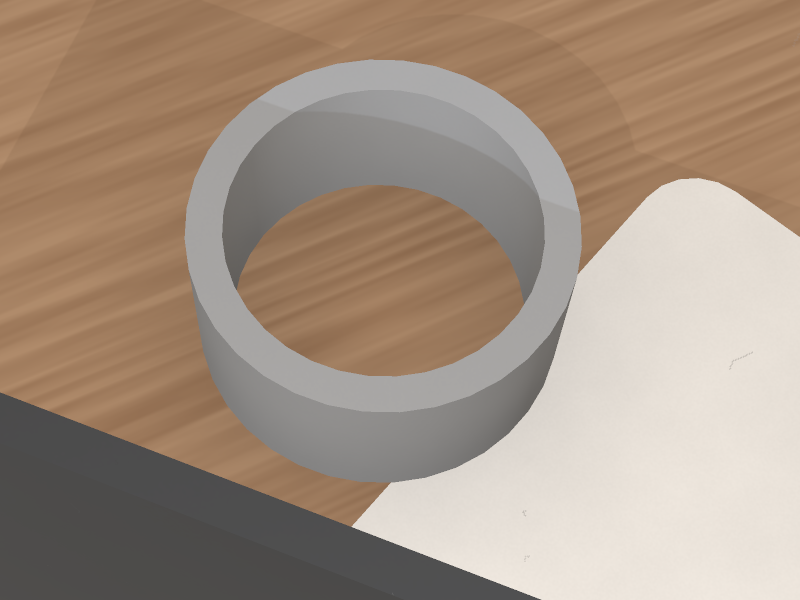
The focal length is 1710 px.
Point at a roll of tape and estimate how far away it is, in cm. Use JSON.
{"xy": [400, 148], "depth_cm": 44.4}
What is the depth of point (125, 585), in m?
0.30
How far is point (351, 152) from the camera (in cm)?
44.5
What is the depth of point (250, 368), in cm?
38.9
